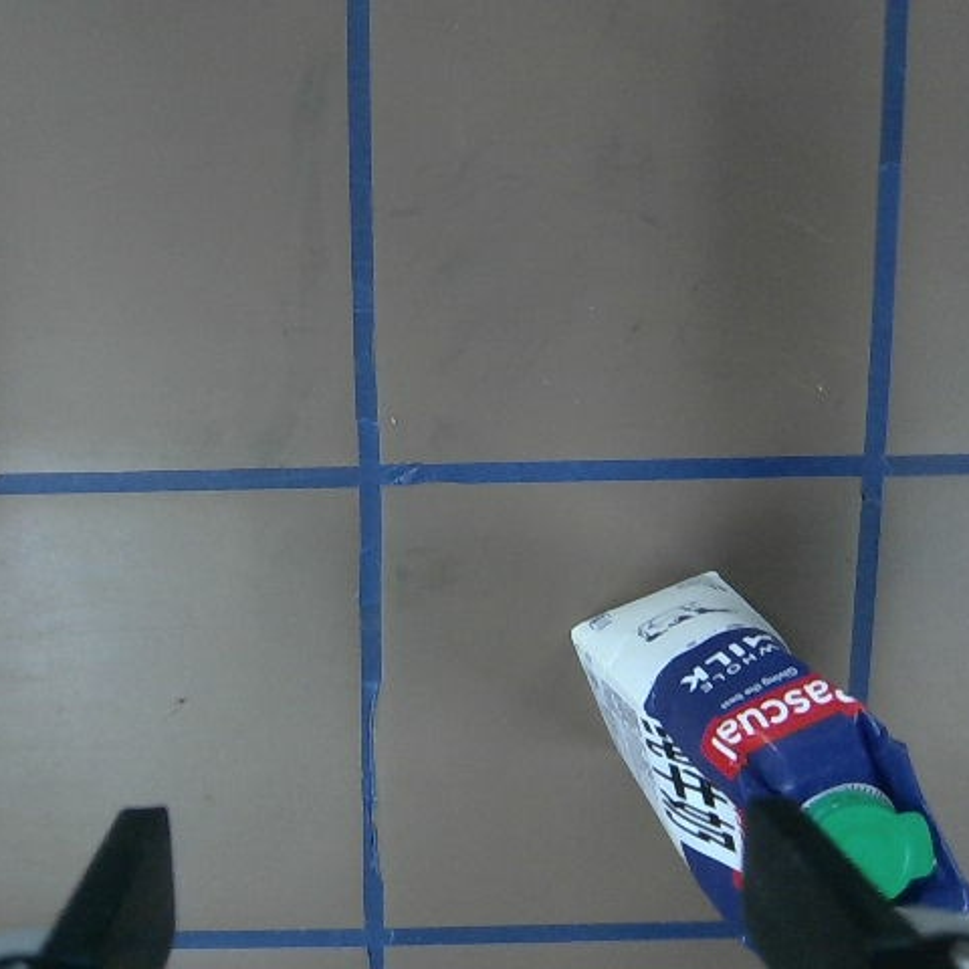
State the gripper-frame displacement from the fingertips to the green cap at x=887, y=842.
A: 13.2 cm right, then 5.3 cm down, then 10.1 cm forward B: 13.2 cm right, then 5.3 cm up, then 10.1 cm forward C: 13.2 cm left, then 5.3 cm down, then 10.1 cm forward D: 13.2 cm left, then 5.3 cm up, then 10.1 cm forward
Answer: A
